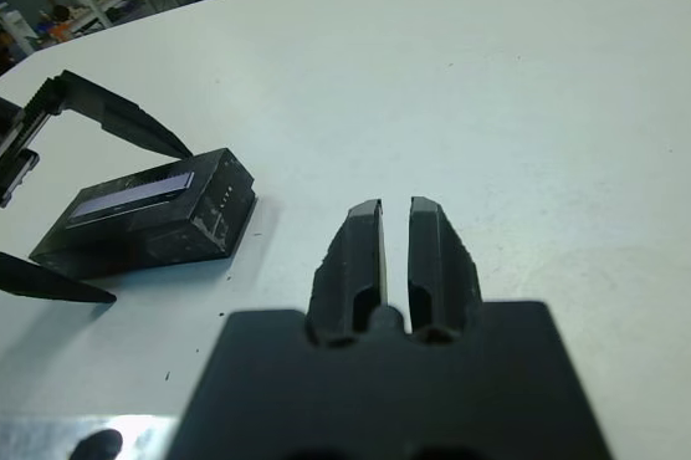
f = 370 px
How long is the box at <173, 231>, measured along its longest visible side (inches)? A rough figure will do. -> Around 5 in long.
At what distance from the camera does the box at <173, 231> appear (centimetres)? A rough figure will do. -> Looks like 18 cm.
